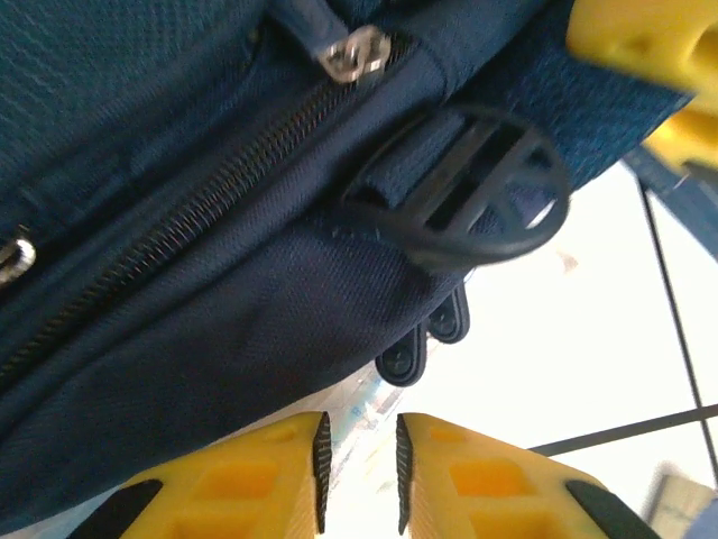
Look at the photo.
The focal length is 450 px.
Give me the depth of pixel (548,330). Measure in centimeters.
approximately 14.1 centimeters

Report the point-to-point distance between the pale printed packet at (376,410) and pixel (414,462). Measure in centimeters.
approximately 4.6 centimeters

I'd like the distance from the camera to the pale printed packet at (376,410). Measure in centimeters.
approximately 12.1 centimeters

